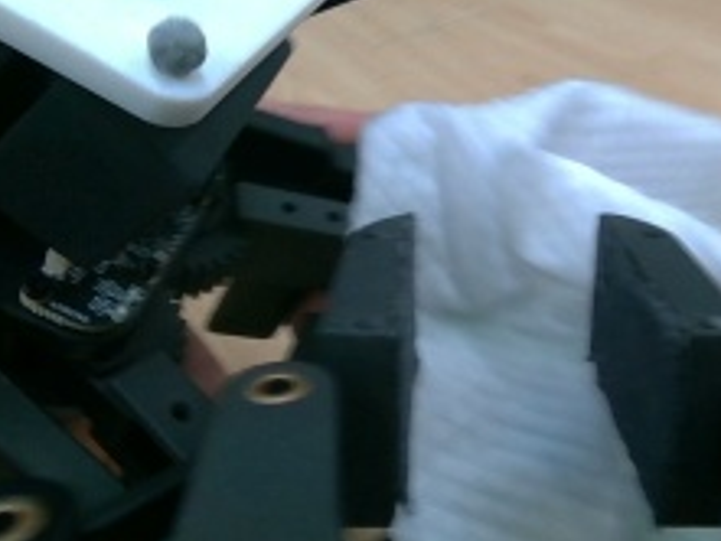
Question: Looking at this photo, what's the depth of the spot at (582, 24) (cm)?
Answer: 41.9cm

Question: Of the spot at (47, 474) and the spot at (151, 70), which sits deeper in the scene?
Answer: The spot at (47, 474)

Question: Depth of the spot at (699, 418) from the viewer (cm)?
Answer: 8.8cm

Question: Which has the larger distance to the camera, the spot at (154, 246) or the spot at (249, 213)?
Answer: The spot at (249, 213)

